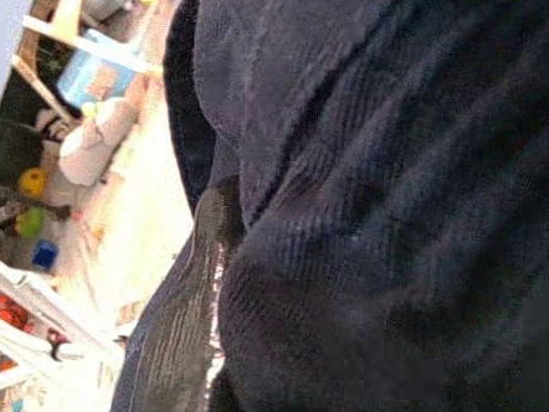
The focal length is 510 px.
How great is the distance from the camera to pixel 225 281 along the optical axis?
60 mm

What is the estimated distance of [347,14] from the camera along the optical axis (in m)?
0.053

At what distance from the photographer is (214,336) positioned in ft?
0.190

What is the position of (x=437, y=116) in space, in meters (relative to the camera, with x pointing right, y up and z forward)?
(0.017, 0.010, 0.054)

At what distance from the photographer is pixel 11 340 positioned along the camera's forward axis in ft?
2.691

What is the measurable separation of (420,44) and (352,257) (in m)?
0.024

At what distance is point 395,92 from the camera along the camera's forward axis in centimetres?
5.4

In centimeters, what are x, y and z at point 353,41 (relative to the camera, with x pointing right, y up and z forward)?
(0.8, 1.7, 5.3)

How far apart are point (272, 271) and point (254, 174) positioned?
1.3 cm

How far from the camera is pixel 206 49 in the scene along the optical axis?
0.076m

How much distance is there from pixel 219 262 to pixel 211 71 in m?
0.030

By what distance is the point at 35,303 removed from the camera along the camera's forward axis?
0.698 m

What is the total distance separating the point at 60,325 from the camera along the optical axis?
0.732 m

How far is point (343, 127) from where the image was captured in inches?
2.18

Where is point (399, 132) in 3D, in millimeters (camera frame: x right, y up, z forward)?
(13, 8, 54)
